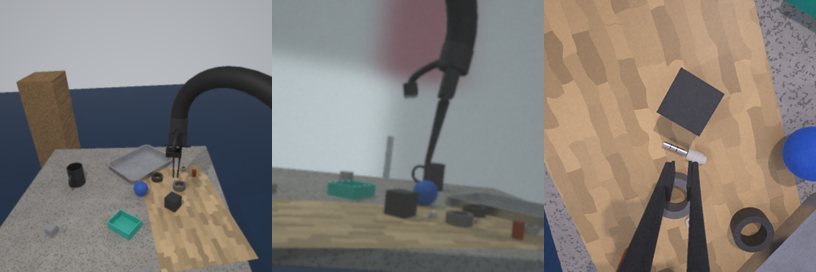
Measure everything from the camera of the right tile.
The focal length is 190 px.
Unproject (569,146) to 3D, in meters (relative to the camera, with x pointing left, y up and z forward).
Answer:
(0.127, -0.012, 0.231)

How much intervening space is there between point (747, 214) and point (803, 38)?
0.21 m

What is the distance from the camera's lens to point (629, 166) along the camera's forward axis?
23.3 centimetres

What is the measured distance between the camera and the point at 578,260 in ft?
0.86

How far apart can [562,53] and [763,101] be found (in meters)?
0.22

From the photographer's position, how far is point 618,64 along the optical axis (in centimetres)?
21.1

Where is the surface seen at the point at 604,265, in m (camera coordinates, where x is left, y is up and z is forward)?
(0.098, -0.170, 0.260)

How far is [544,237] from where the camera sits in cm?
123.3

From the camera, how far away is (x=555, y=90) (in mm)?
220

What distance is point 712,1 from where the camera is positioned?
0.640 ft

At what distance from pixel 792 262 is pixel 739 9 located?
316 millimetres

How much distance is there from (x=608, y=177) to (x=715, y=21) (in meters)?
0.21

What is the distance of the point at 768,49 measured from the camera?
0.659 feet

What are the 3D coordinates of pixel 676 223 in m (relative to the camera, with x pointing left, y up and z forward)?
(0.003, -0.111, 0.245)

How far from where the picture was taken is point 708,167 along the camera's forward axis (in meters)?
0.23

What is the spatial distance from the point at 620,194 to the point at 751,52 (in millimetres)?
223

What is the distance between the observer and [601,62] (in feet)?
0.70
